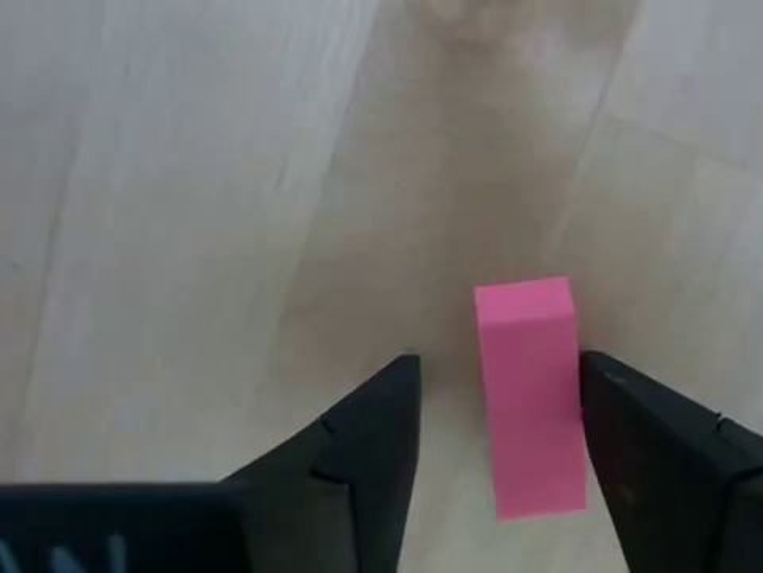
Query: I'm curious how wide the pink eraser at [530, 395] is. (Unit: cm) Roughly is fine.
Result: 2 cm
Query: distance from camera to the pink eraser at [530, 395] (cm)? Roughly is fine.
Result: 10 cm
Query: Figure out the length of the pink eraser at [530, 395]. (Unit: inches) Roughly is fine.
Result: 2 in
